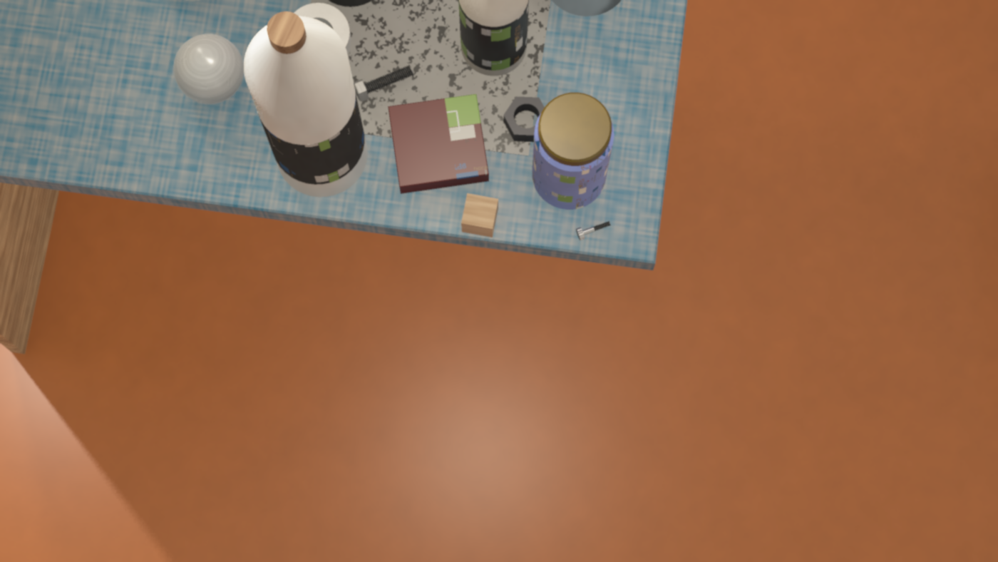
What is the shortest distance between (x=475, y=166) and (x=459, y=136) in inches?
1.33

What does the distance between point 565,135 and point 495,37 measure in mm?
134

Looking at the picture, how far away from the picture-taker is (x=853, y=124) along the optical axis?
270.0 cm

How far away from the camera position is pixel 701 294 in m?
2.63

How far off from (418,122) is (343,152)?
11.5cm

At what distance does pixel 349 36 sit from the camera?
5.739 ft

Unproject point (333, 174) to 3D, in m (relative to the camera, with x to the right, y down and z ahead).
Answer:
(-0.153, -0.099, 1.667)

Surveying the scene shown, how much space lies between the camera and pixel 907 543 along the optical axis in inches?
100.17

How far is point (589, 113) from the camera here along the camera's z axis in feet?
5.24

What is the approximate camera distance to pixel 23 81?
1754mm

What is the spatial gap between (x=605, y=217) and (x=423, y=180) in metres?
0.18

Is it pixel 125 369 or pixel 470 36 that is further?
pixel 125 369

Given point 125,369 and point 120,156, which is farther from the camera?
point 125,369

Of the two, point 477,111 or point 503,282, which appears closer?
point 477,111

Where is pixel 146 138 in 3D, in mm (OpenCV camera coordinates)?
(-340, -138, 1740)

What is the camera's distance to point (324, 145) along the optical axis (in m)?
1.59

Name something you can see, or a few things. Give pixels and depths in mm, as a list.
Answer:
- nut (517, 108): 1729 mm
- jar (572, 150): 1587 mm

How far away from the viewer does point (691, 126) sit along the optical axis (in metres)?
2.70
